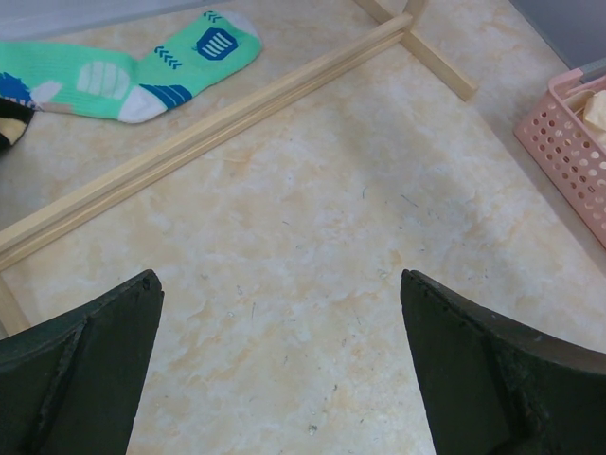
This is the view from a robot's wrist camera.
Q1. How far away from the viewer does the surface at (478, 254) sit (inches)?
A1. ~18.9 inches.

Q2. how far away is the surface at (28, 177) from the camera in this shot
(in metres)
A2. ~0.414 metres.

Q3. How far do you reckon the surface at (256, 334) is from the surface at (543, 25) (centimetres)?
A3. ~73.2 centimetres.

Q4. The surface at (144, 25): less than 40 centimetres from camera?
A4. No.

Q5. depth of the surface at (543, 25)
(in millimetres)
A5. ~730 millimetres.

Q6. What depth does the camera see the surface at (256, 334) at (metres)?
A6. ~0.396 metres.

